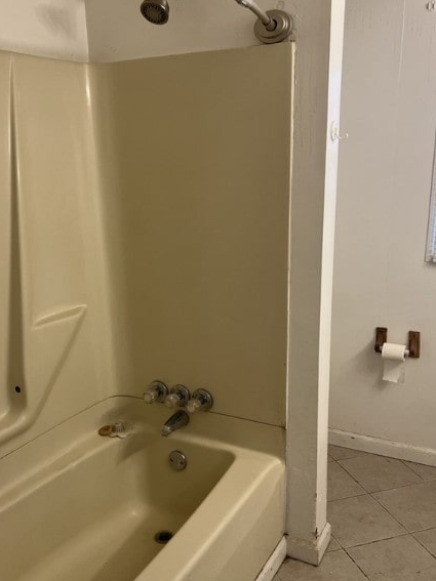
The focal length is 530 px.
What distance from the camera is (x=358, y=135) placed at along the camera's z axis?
88.3 inches

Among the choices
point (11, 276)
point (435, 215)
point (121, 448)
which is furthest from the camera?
point (435, 215)

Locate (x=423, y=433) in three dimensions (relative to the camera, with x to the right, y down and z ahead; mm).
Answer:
(923, 647, 2357)

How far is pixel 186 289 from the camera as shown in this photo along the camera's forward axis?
1770 millimetres

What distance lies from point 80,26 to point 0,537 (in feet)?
5.27

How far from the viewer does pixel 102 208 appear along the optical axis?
1.84 metres

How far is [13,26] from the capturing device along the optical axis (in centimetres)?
153

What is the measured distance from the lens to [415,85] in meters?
2.10

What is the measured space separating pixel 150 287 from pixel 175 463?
2.06ft

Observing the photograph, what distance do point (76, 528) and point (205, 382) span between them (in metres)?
0.64

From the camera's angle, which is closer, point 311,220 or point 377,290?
point 311,220

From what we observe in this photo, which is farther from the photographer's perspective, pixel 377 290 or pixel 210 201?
pixel 377 290

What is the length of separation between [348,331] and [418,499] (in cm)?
76

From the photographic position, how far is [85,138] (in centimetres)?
177

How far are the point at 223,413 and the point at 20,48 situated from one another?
129 cm

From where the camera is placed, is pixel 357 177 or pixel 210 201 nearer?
pixel 210 201

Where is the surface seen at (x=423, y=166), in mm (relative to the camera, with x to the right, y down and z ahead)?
(820, -494, 2151)

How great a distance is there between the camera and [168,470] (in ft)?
6.08

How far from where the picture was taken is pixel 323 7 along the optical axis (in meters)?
1.43

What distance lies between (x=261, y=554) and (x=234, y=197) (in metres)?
1.13

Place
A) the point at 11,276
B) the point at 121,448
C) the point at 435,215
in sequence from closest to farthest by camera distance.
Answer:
1. the point at 11,276
2. the point at 121,448
3. the point at 435,215

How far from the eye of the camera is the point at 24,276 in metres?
1.52

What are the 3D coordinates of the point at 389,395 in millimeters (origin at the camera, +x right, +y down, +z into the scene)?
(779, 478, 2391)
